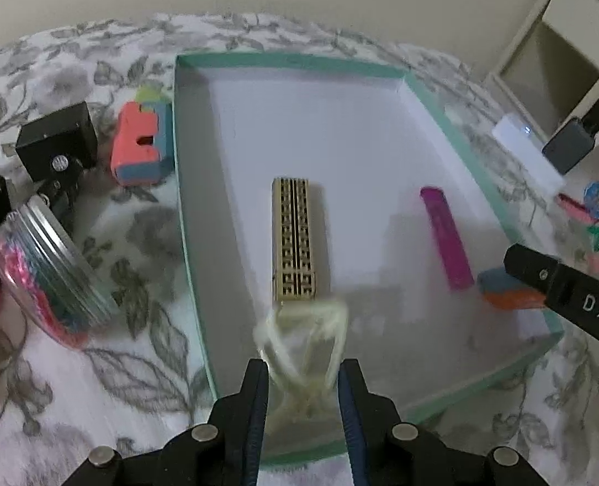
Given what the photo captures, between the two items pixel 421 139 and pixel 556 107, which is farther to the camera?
pixel 556 107

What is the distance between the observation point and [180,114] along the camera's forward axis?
24.0cm

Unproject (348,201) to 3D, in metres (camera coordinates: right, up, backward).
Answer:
(0.033, 0.029, -0.230)

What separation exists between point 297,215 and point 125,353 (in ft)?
0.391

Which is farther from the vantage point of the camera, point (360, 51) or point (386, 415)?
point (360, 51)

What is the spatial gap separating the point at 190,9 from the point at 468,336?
0.499m

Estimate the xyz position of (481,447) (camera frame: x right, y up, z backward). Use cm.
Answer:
(11.3, -12.2, -15.8)

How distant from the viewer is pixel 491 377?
0.161 meters

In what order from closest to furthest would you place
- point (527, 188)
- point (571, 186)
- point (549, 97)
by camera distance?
1. point (527, 188)
2. point (571, 186)
3. point (549, 97)

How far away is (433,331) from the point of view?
0.191m

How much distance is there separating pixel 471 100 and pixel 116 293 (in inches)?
18.63

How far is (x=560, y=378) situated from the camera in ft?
0.652

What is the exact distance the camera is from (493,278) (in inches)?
7.58

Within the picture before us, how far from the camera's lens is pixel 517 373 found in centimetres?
19.2

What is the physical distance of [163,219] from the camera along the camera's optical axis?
0.193 meters

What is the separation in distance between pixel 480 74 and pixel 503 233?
0.469 m

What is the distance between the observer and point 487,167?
12.37 inches

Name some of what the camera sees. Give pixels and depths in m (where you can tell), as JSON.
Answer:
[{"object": "floral-covered bed", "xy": [25, 389], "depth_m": 0.120}, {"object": "gold patterned case", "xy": [296, 240], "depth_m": 0.183}, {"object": "teal-rimmed box", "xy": [191, 213]}, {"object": "magenta tube", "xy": [448, 238], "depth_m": 0.222}]
